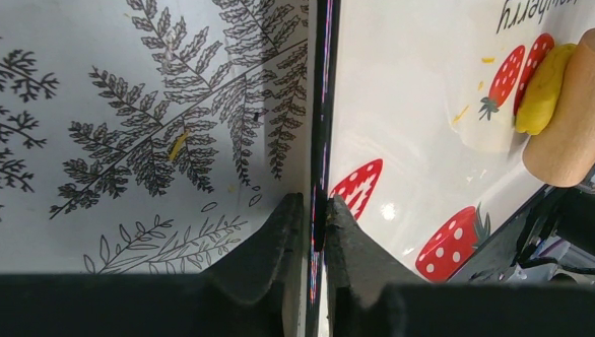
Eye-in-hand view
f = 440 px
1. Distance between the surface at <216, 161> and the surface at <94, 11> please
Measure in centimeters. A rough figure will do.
Looks like 5 cm.
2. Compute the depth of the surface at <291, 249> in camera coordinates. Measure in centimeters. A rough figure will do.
Looks like 10 cm.
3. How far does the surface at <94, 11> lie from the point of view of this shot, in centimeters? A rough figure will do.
The surface at <94, 11> sits about 8 cm away.
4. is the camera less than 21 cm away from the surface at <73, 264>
yes
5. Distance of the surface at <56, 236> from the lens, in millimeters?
Around 99 mm.
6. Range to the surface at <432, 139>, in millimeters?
That's 198 mm.
